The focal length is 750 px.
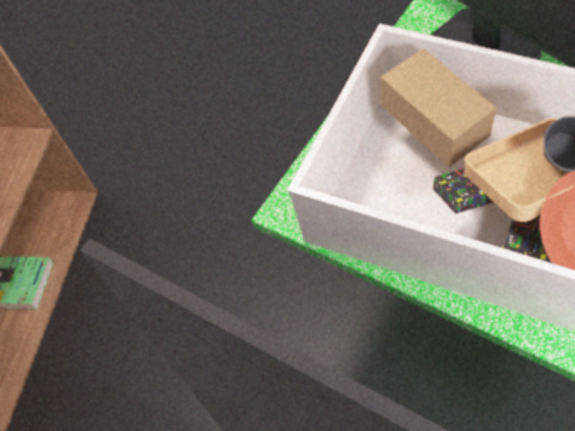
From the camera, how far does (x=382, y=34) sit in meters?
1.38

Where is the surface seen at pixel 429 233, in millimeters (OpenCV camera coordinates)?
(216, 29, 1136)

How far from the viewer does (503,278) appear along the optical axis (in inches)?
45.20

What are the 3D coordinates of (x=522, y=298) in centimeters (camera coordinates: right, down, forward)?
(37.2, 13.3, 117.6)

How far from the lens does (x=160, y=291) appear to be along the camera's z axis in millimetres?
990

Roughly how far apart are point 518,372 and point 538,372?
49mm

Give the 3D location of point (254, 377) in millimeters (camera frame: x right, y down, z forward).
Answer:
(-42, 220, 1072)

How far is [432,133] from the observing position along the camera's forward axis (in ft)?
4.19

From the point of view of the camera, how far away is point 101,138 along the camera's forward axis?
94.97 inches

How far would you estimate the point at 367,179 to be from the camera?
1408 mm

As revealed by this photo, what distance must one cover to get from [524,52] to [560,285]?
0.61 meters

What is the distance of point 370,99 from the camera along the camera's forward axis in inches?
56.34

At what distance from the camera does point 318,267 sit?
2.04 meters

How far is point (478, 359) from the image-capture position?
1.83 m
